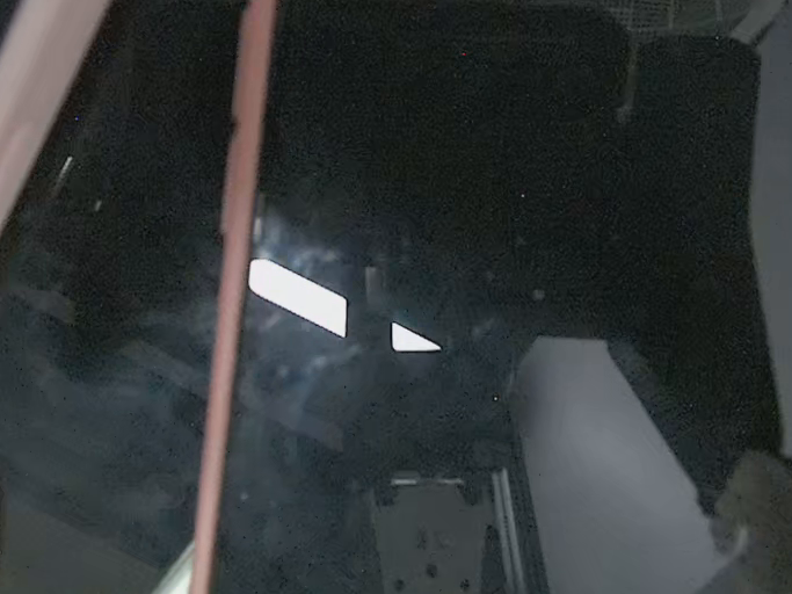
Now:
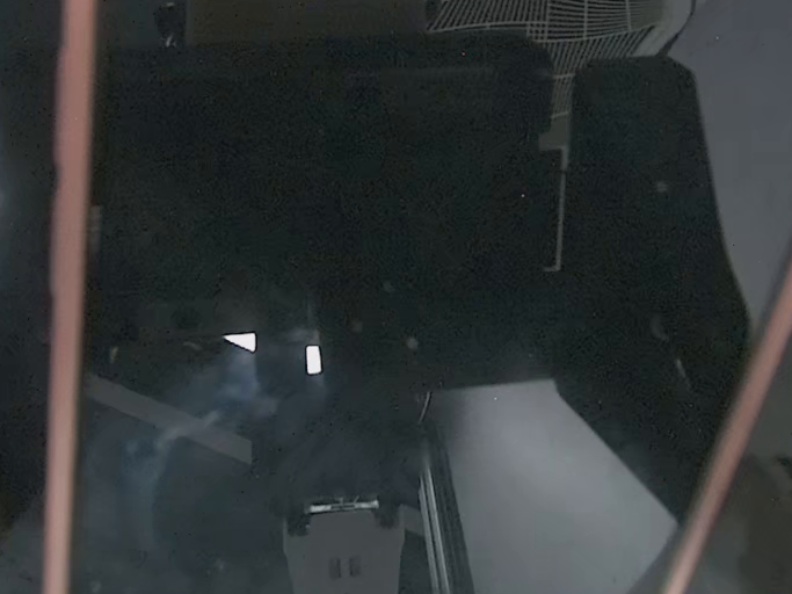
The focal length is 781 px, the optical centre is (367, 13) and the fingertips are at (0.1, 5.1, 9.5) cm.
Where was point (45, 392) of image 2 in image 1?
[209, 311]
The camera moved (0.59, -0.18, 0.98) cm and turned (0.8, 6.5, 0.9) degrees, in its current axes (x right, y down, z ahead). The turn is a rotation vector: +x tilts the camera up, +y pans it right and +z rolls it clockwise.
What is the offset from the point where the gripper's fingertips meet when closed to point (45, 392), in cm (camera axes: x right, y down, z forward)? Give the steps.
In image 1: (209, 311)
Lens distortion: small
With the camera's turn undone = (209, 311) rotated by (-0.8, -6.5, -0.9) degrees = (118, 336)
Parallax in x = 118 - 45 = 73 px
Pixels from centre = 118 - 367 = -249 px
Depth = (focal length * move right - pixels from centre * move ahead) / parallax = (781 * 0.59 - (-249) * 0.98) / 73 = (460.79 - (-244.02)) / 73 = 704.81 / 73 = 9.7 cm
Right of the camera ≈ -4.0 cm
Down from the camera ≈ 4.4 cm
Offset = (right, down, depth) - fingertips = (-4.0, 4.4, 9.7) - (0.1, 5.1, 9.5) = (-4.1, -0.7, 0.2) cm
Would closing now pinch that exact spot? maybe
